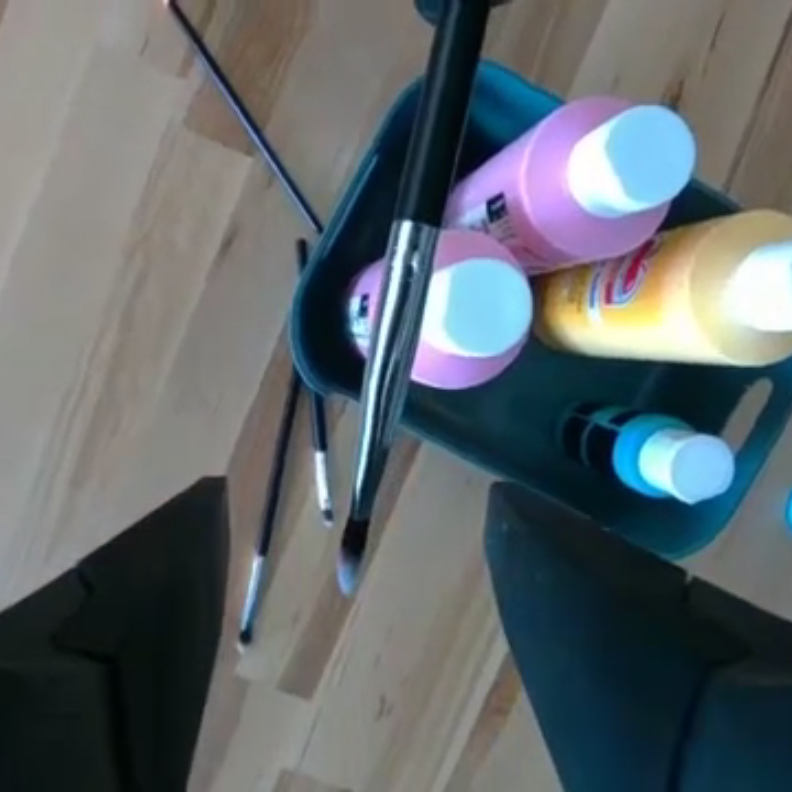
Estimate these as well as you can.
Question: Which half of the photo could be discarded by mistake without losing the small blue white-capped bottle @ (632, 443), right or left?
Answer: left

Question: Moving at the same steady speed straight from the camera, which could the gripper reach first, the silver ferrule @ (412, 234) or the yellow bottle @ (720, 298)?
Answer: the silver ferrule

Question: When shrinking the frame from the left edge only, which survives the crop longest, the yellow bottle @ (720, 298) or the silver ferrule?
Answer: the yellow bottle

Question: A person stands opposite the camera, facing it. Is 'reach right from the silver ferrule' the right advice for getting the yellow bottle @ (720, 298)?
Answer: no

